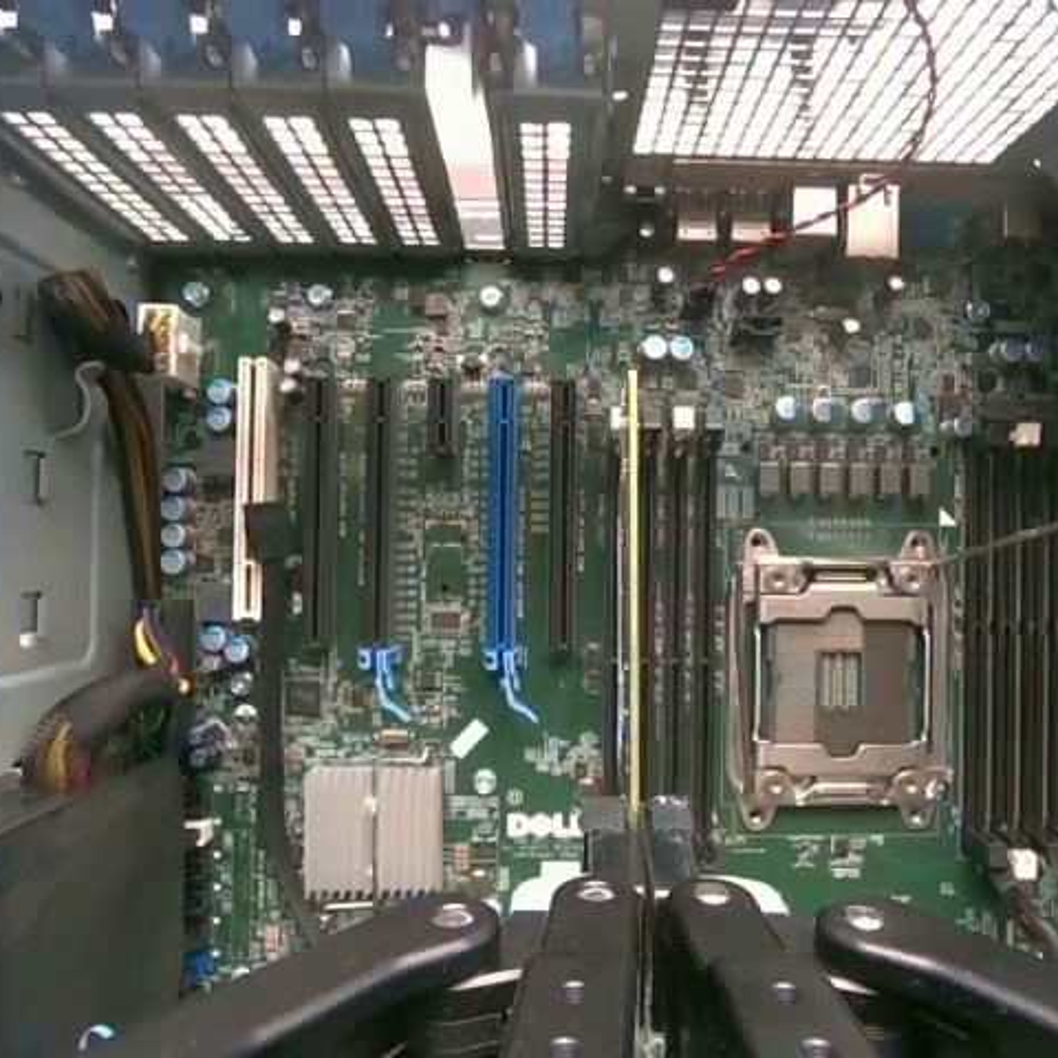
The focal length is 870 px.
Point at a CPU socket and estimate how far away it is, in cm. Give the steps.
Pixel: (838, 686)
Opposite edges: (836, 559), (840, 806)
Span in the image = sqrt((840 - 836)**2 + (806 - 559)**2) = 247 px
Real span ~ 8.4 cm
Distance = focal length * real span / span in the image = 870 * 8.4 / 247 = 29.6 cm
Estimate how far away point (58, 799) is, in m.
0.21
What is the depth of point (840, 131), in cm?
24.8
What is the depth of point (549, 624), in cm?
29.3
